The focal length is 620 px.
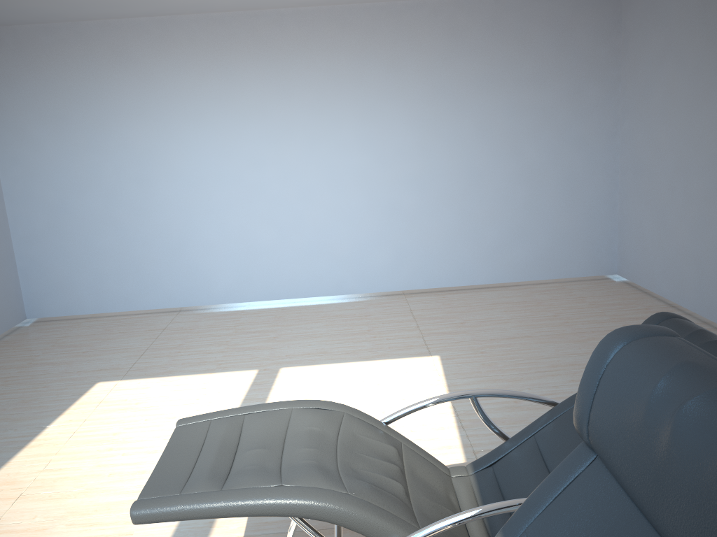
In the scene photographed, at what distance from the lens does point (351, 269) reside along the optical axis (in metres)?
6.56

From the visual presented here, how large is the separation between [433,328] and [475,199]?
66.8 inches

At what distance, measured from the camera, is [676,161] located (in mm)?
5362

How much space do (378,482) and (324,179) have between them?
462cm

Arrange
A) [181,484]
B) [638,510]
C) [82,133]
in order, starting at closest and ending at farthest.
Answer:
[638,510]
[181,484]
[82,133]

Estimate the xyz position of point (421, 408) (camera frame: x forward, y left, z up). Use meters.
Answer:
(2.49, -0.25, -0.56)

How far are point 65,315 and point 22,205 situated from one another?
1.21 meters

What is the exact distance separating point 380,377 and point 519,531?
3.02 m

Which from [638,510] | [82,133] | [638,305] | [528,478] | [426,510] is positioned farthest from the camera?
[82,133]

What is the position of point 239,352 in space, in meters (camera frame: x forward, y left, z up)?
(5.17, 0.99, -0.70)

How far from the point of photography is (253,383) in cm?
448

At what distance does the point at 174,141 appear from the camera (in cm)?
621

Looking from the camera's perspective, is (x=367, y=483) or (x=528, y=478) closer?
(x=367, y=483)

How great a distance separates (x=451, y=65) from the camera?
616 centimetres

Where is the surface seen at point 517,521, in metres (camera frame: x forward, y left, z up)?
(1.43, -0.37, -0.59)

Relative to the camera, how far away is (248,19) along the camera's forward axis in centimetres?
600

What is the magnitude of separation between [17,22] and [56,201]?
169 centimetres

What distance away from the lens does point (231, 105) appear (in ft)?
20.2

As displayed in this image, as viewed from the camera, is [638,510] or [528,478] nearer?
[638,510]

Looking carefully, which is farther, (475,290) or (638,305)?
(475,290)

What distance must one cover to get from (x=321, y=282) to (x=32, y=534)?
4015 millimetres

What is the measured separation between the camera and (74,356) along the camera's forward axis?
5.36 meters

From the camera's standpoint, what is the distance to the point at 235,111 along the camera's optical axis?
243 inches
